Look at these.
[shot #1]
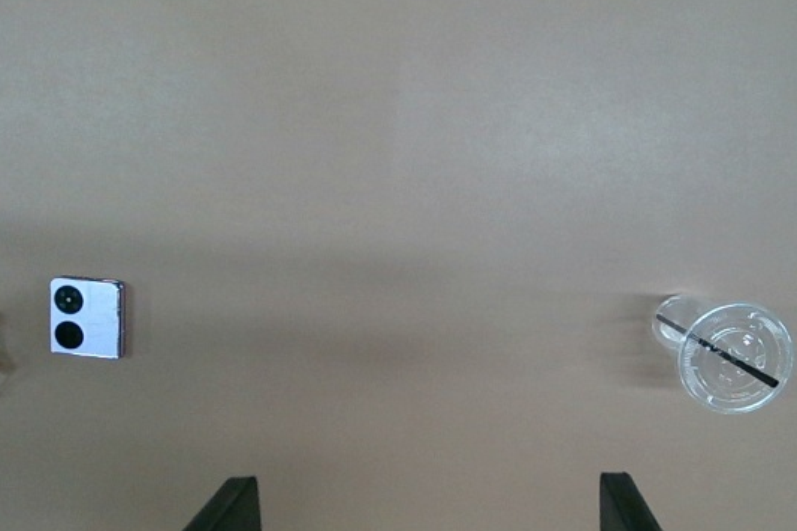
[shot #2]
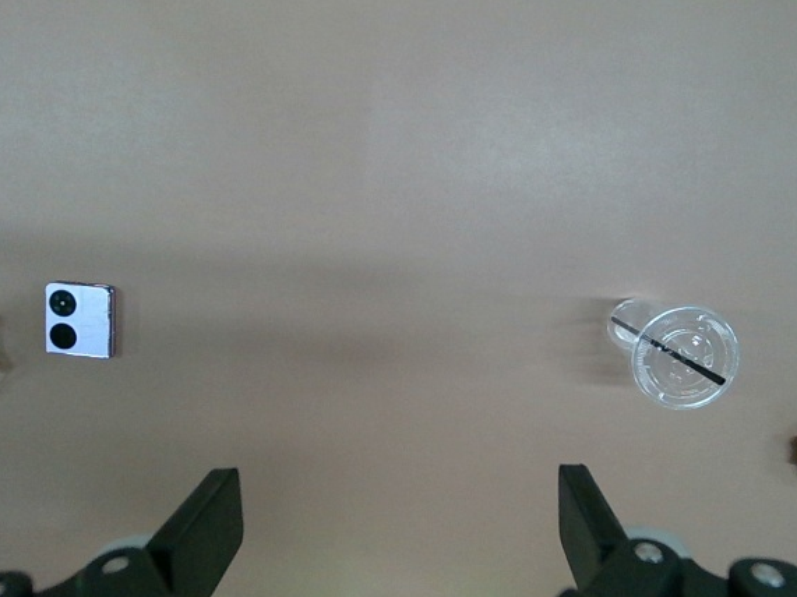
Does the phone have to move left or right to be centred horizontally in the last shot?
right
